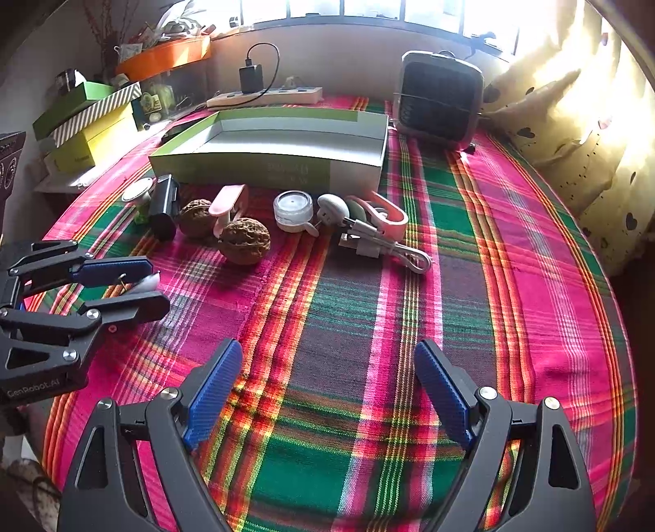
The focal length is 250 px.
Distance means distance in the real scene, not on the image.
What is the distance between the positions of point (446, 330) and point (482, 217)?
0.13 meters

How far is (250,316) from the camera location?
0.13m

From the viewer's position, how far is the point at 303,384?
112 mm

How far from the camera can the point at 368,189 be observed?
0.607 feet

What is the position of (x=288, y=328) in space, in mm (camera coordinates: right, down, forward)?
(-20, 29, 131)

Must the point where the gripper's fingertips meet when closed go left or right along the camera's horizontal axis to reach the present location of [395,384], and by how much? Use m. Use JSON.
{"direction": "right", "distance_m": 0.033}

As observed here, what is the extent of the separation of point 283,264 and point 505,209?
0.23 meters

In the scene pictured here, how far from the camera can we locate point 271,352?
122 millimetres

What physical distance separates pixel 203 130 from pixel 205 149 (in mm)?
33

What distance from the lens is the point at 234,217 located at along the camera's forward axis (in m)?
0.18

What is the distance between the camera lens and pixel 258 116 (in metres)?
0.29

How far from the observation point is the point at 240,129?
12.23 inches

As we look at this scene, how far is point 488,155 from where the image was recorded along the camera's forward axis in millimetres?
309

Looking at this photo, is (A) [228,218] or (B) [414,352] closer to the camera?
(B) [414,352]

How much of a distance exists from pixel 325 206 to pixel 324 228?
2.1 centimetres

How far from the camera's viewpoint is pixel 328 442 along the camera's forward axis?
9.4cm

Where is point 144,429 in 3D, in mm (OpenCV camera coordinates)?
(-56, 48, 52)

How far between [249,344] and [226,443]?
5.3cm

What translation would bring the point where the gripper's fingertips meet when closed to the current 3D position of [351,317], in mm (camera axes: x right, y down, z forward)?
(13, -13, 6)

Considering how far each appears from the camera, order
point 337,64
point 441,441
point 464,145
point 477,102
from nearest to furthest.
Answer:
point 441,441, point 477,102, point 464,145, point 337,64

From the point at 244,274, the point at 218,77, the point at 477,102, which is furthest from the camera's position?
the point at 218,77

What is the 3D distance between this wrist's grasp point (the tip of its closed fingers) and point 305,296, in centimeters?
3.1

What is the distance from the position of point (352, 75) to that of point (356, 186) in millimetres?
501

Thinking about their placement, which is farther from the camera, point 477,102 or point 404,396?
point 477,102

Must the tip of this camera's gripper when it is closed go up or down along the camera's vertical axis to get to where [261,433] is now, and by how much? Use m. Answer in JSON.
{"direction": "down", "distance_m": 0.036}

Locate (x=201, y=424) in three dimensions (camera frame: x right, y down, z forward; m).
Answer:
(-0.040, 0.049, 0.064)

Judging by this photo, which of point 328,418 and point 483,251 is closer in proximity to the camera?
point 328,418
